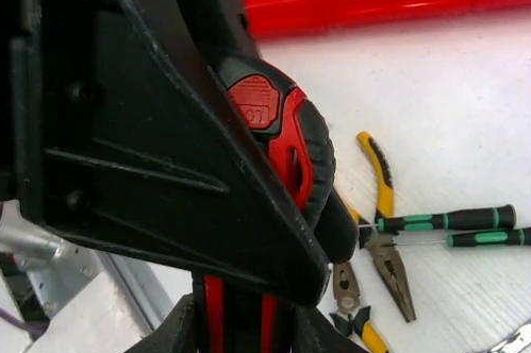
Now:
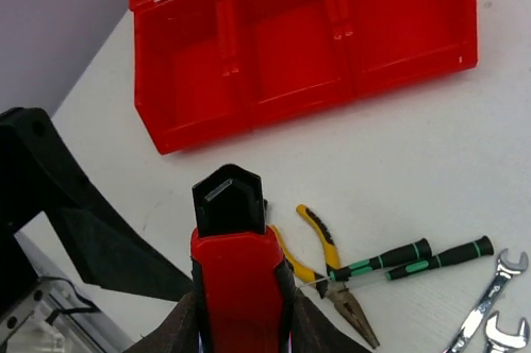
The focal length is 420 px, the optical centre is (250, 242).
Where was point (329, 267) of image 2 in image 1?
[379, 213]
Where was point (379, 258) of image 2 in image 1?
[444, 217]
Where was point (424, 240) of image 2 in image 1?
[509, 207]
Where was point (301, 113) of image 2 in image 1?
[395, 16]
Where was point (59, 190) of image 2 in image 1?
moved
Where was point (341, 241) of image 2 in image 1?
[401, 186]
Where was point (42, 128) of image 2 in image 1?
moved
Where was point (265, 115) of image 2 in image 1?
[349, 10]
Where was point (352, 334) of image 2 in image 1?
[386, 299]
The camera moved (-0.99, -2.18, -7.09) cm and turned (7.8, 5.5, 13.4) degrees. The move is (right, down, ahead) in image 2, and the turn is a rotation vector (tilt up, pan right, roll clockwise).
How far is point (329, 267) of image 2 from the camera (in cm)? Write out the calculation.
Match in image 1: (379, 213)
Lens distortion: small
Without the rotation = (379, 213) rotated by (-7.8, -5.5, -13.4) degrees = (333, 246)
Shift in y = 246 − 267 = -21 px
Pixels from centre = 246 − 242 = 4 px
Depth = (focal length × move down − pixels from centre × move ahead) / shift = (420 × (-2.18) − 4 × (-7.09)) / (-21) = (-915.6 − (-28.36)) / (-21) = -887.24 / (-21) = 42.2 cm
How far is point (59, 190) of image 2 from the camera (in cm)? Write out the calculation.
Match in image 1: it moved, so can't triangulate
Depth by eye ≈ 20.4 cm
